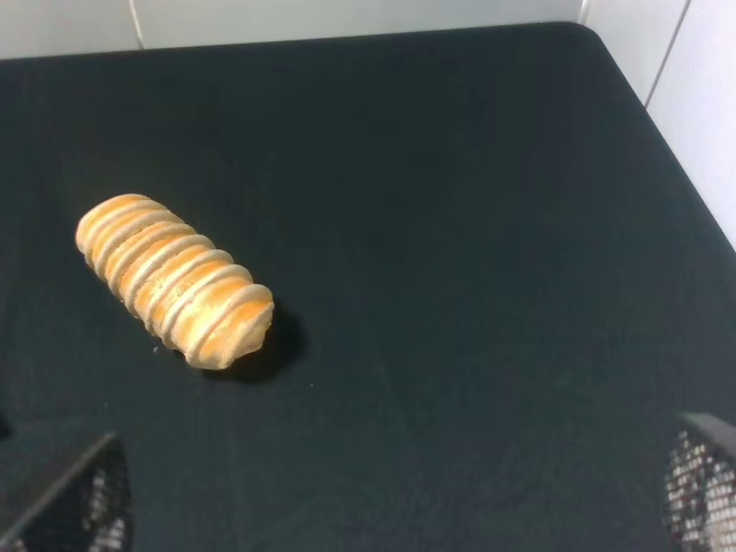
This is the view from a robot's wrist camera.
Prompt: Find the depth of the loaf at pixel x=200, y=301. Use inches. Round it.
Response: 15

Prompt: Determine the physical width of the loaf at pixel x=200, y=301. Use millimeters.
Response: 62

